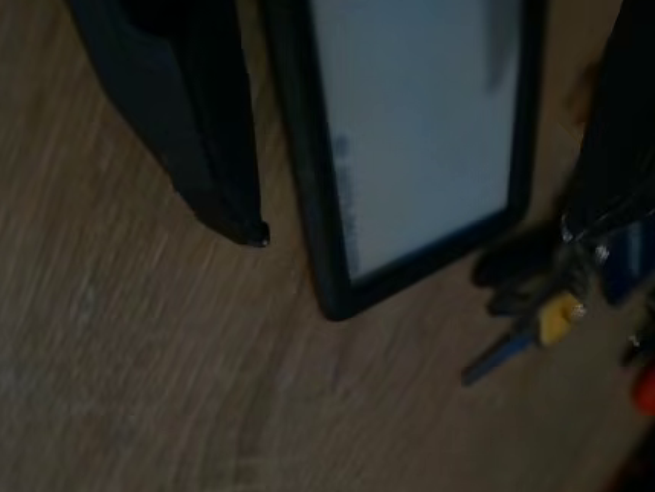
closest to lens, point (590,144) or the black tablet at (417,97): point (590,144)
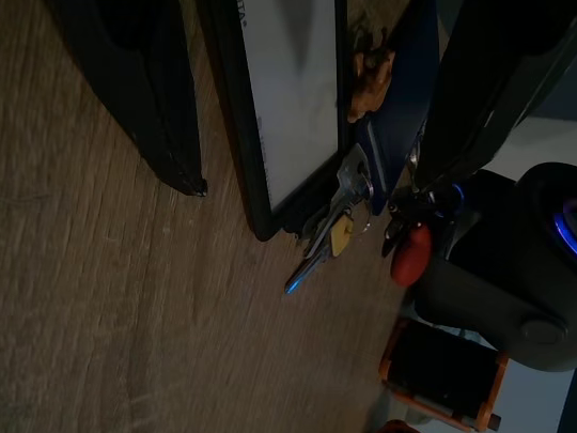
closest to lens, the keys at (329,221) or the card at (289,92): card
